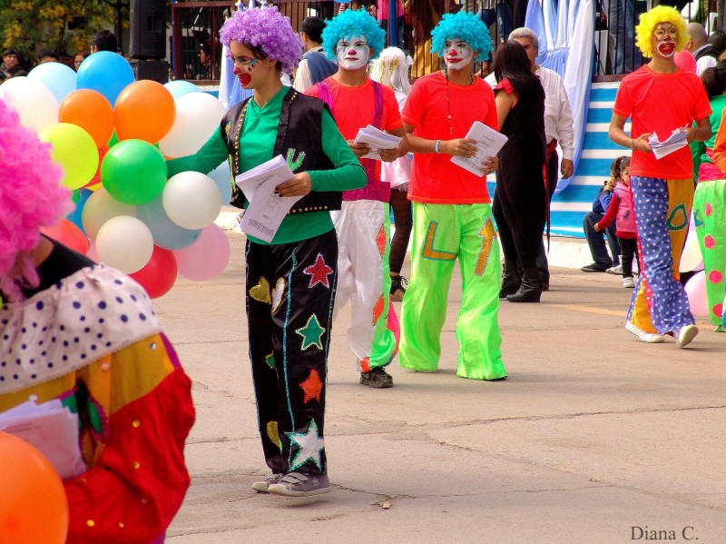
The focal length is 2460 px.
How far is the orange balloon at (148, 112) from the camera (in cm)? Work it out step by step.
Endpoints: (151, 80), (152, 144)
Actual size ≈ 26.8 cm
Size in pixels = √((152 - 151)² + (144 - 80)²) = 64 px
Distance from the camera = focal length · actual size / size in pixels = 2460 · 26.8 / 64 = 1030.1 cm
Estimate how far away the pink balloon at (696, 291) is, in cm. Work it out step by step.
Endpoints: (695, 274), (699, 317)
Actual size ≈ 31.8 cm
Size in pixels = √((699 - 695)² + (317 - 274)²) = 43 px
Distance from the camera = focal length · actual size / size in pixels = 2460 · 31.8 / 43 = 1819.3 cm
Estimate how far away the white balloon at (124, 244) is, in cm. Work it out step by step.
Endpoints: (94, 244), (154, 244)
Actual size ≈ 23.9 cm
Size in pixels = 154 - 94 = 60 px
Distance from the camera = focal length · actual size / size in pixels = 2460 · 23.9 / 60 = 979.9 cm
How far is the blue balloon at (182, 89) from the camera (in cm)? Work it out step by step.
Endpoints: (164, 86), (201, 90)
Actual size ≈ 17.3 cm
Size in pixels = √((201 - 164)² + (90 - 86)²) = 37 px
Distance from the camera = focal length · actual size / size in pixels = 2460 · 17.3 / 37 = 1150.2 cm
